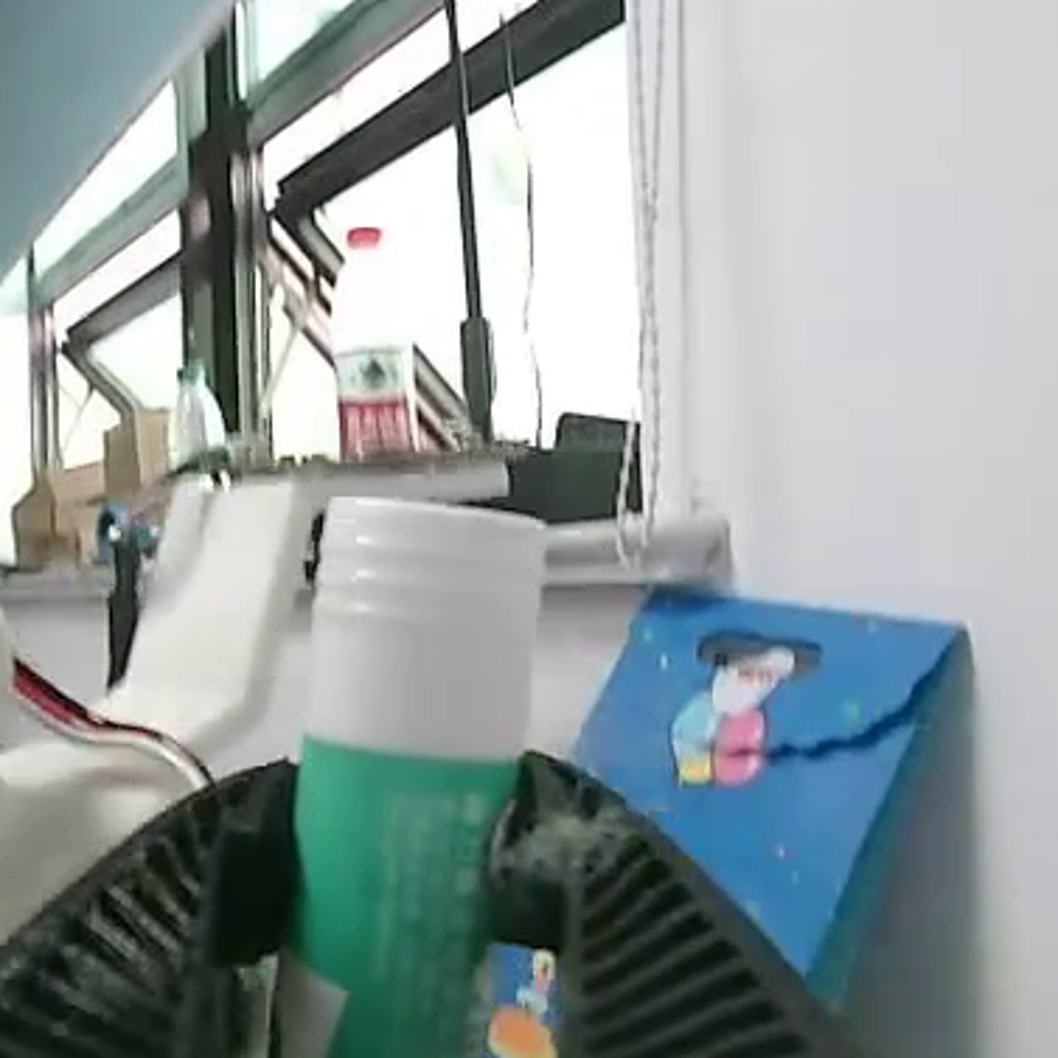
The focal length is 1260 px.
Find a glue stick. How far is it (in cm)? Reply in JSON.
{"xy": [425, 585], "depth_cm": 10.9}
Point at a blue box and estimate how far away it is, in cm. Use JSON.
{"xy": [761, 725], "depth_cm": 56.1}
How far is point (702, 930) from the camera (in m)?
0.10
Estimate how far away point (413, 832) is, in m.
0.11
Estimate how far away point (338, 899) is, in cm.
11.1
